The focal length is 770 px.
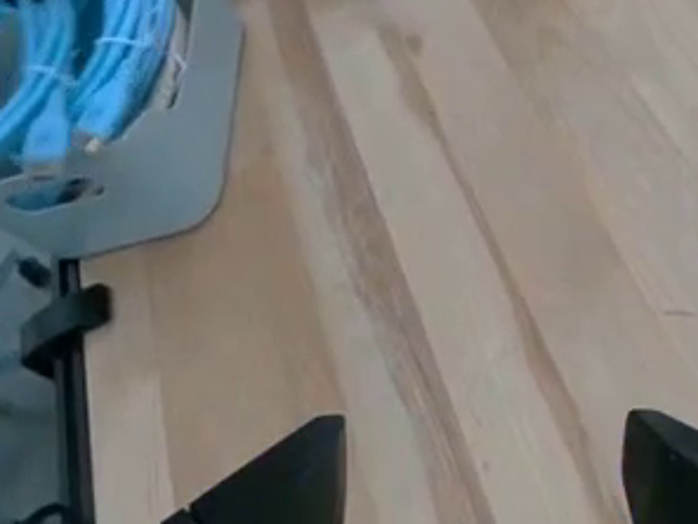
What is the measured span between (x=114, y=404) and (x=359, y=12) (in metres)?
0.28

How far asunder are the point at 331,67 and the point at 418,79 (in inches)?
2.51

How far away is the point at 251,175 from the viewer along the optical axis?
17.91 inches

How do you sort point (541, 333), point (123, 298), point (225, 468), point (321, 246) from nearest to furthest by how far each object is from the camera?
point (541, 333)
point (225, 468)
point (321, 246)
point (123, 298)

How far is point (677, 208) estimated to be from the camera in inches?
12.94

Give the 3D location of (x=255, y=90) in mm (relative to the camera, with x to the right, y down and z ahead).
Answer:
(-57, -107, 493)

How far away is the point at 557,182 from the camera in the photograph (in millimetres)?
363

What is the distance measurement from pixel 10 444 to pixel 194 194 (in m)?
1.37

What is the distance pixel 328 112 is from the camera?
0.45 m

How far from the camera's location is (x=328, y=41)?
1.603 ft

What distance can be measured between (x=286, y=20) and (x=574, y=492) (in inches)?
14.29

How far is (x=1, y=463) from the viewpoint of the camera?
1.57 metres

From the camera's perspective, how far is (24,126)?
40.0 cm

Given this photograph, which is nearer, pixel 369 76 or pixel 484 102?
pixel 484 102

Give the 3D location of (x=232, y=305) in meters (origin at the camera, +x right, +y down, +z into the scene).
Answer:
(-0.061, 0.024, 0.409)

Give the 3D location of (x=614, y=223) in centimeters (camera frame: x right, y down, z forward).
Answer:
(12.1, -1.8, 33.8)

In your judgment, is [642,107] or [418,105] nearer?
[642,107]

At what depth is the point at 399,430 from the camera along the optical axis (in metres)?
0.33

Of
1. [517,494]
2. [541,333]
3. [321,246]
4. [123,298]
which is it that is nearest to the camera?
[517,494]

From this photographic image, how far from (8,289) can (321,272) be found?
1.58 m

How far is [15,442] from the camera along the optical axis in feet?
5.20

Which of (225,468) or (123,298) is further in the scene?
(123,298)

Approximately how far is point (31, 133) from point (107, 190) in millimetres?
44
